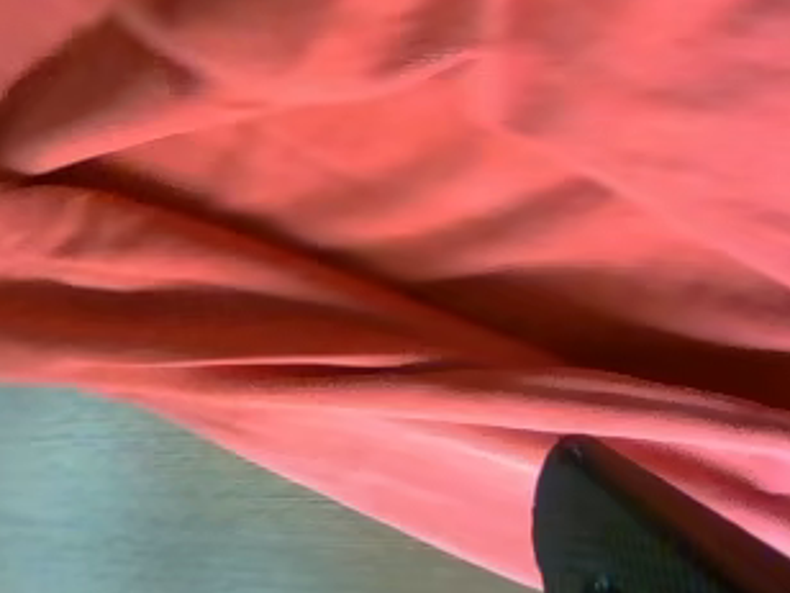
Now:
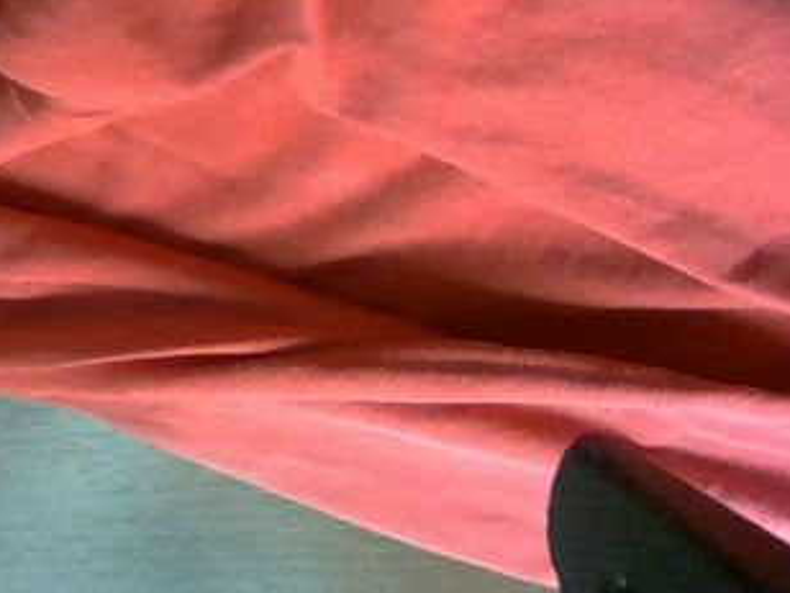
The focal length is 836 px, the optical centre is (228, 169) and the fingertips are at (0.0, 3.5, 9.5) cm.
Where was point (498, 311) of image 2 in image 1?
[630, 343]
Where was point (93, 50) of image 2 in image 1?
[285, 37]
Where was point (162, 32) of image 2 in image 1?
[359, 24]
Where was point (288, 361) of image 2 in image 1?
[411, 378]
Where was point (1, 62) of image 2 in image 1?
[176, 43]
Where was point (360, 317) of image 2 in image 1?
[484, 337]
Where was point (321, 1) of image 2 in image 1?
[506, 7]
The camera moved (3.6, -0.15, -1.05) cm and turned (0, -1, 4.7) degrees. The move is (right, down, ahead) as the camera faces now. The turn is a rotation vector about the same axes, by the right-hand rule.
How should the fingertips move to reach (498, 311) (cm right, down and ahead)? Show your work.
In image 1: (630, 343)
Lens distortion: small
Without the rotation = (630, 343) rotated by (0, 1, -4.7) degrees = (661, 310)
Disparity in x = 661 - 498 = 163 px
Pixels from centre = 661 - 228 = 433 px
Depth = (focal length * move right - pixels from centre * move ahead) / disparity = (836 * 3.6 - 433 * (-1.05)) / 163 = (3009.6 - (-454.65)) / 163 = 3464.25 / 163 = 21.3 cm
Right of the camera = (x - centre x) * depth / focal length = (498 - 228) * 21.3 / 836 = 6.9 cm
Down from the camera = (y - centre y) * depth / focal length = (311 - 169) * 21.3 / 836 = 3.6 cm
From the fingertips = (right, down, depth) - fingertips = (6.9, 3.6, 21.3) - (0.0, 3.5, 9.5) = (6.9, 0.1, 11.8) cm
Between the fingers? no
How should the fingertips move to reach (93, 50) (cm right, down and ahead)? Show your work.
In image 1: (285, 37)
Lens distortion: small
Without the rotation = (285, 37) rotated by (0, 1, -4.7) degrees = (289, 32)
Disparity in x = 289 - 93 = 196 px
Pixels from centre = 289 - 228 = 61 px
Depth = (focal length * move right - pixels from centre * move ahead) / disparity = (836 * 3.6 - 61 * (-1.05)) / 196 = (3009.6 - (-64.05)) / 196 = 3073.65 / 196 = 15.7 cm
Right of the camera = (x - centre x) * depth / focal length = (93 - 228) * 15.7 / 836 = -2.5 cm
Down from the camera = (y - centre y) * depth / focal length = (50 - 169) * 15.7 / 836 = -2.2 cm
From the fingertips = (right, down, depth) - fingertips = (-2.5, -2.2, 15.7) - (0.0, 3.5, 9.5) = (-2.5, -5.7, 6.2) cm
Between the fingers? no
